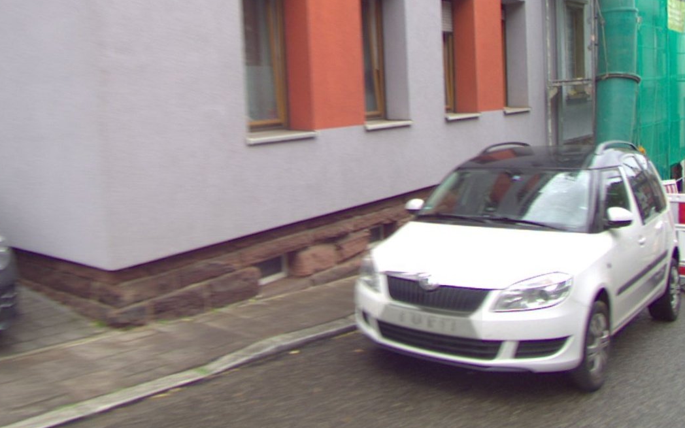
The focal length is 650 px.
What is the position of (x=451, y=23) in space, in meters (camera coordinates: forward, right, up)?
(10.09, 1.62, 2.78)

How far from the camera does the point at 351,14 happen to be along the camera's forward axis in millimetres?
7404

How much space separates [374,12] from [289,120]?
243 cm

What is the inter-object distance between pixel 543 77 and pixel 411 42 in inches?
187

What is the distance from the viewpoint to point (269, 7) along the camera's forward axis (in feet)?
22.9

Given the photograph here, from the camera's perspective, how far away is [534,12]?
11802mm

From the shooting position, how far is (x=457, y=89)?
10343 mm

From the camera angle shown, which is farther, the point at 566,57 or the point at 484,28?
the point at 566,57

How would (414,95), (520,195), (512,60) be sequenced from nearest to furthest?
(520,195) → (414,95) → (512,60)

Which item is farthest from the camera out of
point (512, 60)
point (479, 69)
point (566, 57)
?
point (566, 57)

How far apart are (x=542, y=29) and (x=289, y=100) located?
22.1 ft

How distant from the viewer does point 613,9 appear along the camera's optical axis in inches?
456

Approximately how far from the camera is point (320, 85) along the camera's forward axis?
23.1 ft

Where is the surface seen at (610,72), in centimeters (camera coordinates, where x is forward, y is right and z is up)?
(1167, 439, 231)

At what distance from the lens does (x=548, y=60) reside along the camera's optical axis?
40.5ft

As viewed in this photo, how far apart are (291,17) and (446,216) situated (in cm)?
296

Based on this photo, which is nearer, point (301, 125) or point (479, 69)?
point (301, 125)

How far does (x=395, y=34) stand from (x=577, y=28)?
750 cm

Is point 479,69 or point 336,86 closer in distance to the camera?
point 336,86

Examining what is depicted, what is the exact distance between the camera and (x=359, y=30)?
879 centimetres

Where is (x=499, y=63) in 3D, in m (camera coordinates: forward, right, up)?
(10.70, 2.42, 2.30)

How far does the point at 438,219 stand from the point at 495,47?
19.9 feet

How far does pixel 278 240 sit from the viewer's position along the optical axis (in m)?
6.84
